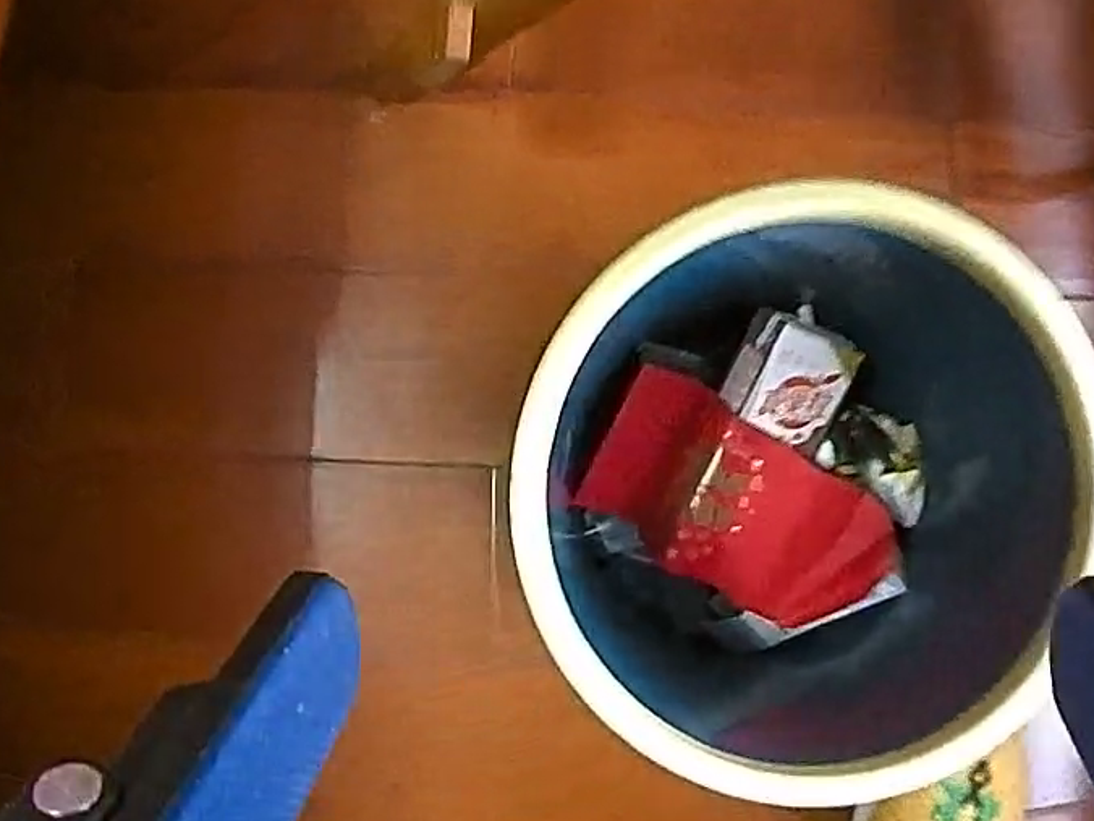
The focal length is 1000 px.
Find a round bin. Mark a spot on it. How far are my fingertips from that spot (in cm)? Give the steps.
Where the fingertips would meet: pixel (693, 586), depth ~ 13.1 cm
Round bin: pixel (863, 710), depth ~ 42.8 cm
Ahead = object depth - fingertip depth = 42.8 - 13.1 = 29.7 cm
Right of the fingertips ~ 7.7 cm
Down from the fingertips ~ 14.0 cm
Total distance = sqrt(ahead**2 + right**2 + down**2) = sqrt(29.7**2 + 7.7**2 + 14.0**2) = 33.7 cm
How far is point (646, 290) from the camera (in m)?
0.385
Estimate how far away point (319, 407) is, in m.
0.588
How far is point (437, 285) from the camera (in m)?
0.606
